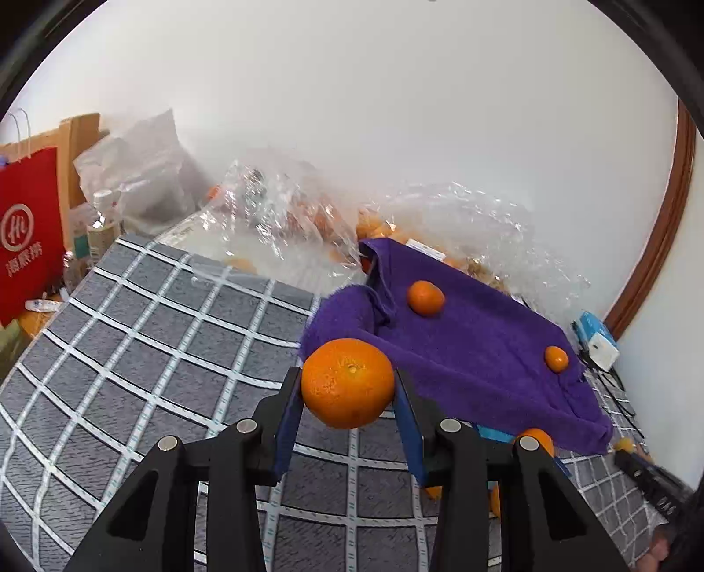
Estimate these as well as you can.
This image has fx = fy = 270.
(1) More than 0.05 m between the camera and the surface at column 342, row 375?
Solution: yep
